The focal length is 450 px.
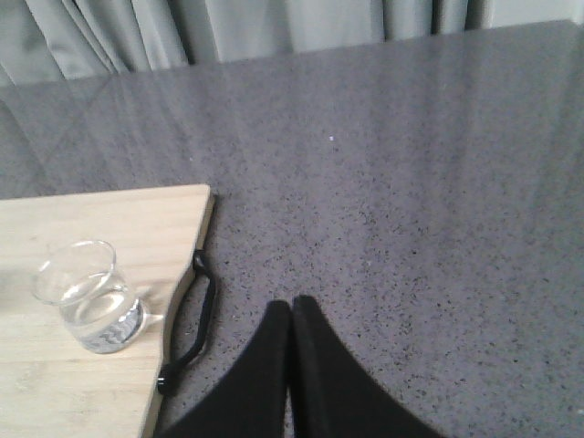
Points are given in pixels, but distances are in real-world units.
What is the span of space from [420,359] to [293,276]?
10.8 centimetres

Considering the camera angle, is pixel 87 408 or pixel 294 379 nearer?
pixel 294 379

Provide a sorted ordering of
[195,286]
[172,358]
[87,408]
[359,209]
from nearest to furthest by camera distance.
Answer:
1. [87,408]
2. [172,358]
3. [195,286]
4. [359,209]

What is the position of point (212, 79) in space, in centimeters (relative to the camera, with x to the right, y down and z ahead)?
(-11.8, -18.3, 63.3)

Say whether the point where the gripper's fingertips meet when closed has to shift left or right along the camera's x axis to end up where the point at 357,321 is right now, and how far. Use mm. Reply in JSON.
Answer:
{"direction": "right", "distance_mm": 41}

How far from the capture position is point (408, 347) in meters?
0.286

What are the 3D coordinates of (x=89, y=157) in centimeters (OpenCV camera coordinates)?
(-23.4, -5.9, 51.2)

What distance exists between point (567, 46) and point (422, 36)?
183mm

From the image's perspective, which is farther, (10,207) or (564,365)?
(10,207)

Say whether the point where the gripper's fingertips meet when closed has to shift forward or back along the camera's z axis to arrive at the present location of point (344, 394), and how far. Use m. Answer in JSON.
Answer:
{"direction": "back", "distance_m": 0.045}

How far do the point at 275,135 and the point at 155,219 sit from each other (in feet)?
0.571

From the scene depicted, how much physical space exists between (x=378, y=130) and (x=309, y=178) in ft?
0.341

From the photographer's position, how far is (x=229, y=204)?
1.363 feet

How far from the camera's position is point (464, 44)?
2.005 ft

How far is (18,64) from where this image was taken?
0.689 metres

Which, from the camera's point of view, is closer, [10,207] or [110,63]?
[10,207]

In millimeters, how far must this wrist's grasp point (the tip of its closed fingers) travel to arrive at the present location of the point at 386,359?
184

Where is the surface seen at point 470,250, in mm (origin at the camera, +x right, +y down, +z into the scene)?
(131, 31, 337)

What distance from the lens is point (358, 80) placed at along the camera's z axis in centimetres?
57.1

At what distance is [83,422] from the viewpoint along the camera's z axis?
0.846ft

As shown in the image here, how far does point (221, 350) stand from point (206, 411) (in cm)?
24.1

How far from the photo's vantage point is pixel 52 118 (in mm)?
603

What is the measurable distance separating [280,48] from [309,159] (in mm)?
301

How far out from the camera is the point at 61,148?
535 mm

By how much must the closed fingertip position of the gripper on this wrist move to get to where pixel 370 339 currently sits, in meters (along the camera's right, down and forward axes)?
(0.048, 0.054, 0.175)

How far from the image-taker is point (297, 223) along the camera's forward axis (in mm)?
384

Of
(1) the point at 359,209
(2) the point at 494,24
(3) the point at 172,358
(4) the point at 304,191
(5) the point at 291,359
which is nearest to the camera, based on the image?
(5) the point at 291,359
